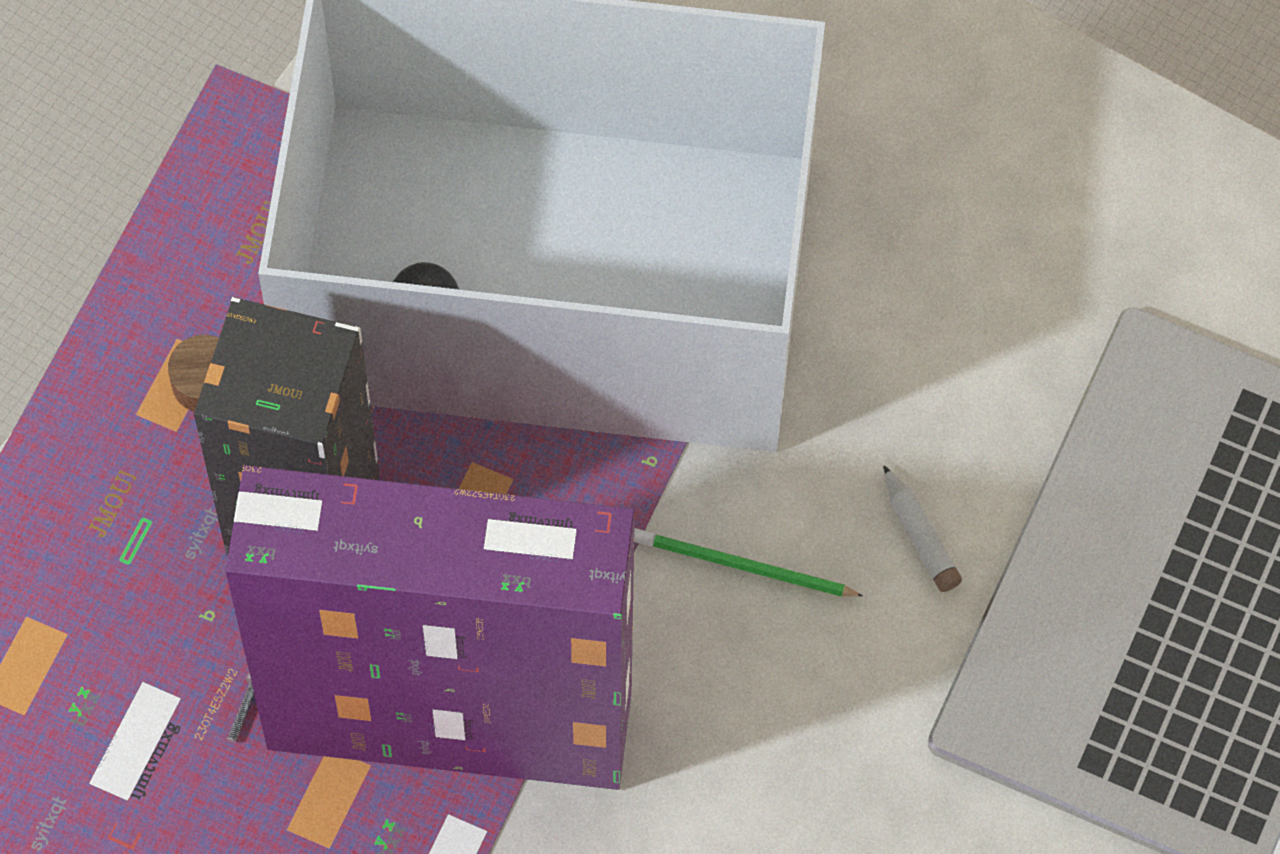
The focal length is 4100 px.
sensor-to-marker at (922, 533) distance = 7.9 ft.
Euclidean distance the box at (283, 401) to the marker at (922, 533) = 1.4 ft.
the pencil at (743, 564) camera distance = 7.9 ft.
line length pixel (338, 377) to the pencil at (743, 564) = 1.0 ft.
